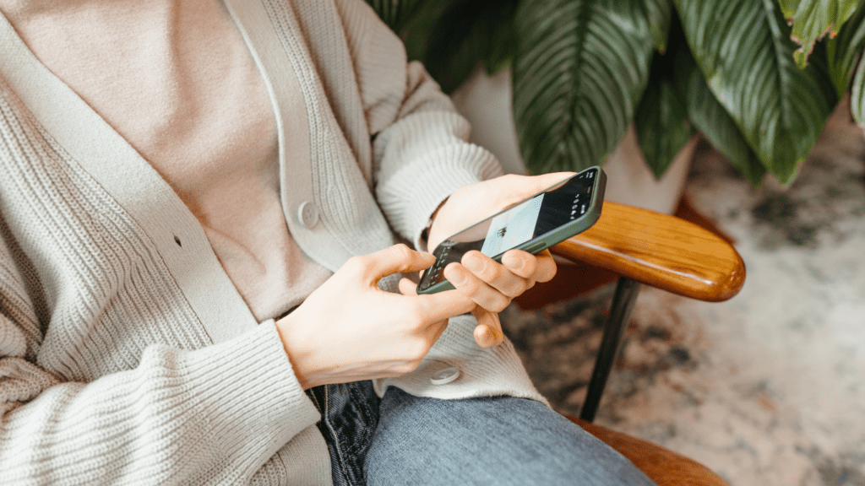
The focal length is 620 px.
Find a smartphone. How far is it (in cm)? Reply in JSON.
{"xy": [525, 224], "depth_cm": 42.2}
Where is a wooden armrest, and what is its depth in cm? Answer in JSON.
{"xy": [659, 252], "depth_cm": 47.5}
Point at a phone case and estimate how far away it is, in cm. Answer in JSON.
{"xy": [550, 234], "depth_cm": 39.2}
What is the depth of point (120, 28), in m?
0.43
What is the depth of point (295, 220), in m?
0.50
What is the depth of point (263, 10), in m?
0.49
